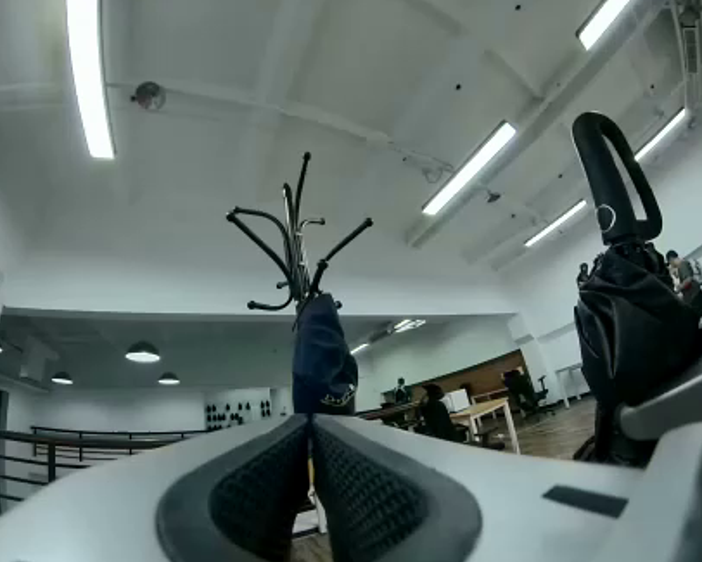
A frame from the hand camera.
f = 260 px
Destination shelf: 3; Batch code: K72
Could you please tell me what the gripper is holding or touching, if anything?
The gripper does not appear to be holding anything; its two dark fingertips are close together.
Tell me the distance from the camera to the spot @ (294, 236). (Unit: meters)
0.68 metres
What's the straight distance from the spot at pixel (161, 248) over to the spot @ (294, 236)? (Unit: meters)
2.57 metres
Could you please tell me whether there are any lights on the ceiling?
Yes, there are.
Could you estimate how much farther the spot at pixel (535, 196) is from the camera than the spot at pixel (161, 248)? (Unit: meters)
1.86 metres
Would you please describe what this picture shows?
It shows a large indoor room with a white ceiling, seen past a gripper's fingers, with a coat stand holding a dark blue item, a black bag-like object on the right, and tables and people in the background.
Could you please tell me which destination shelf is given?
The destination shelf given is 3.
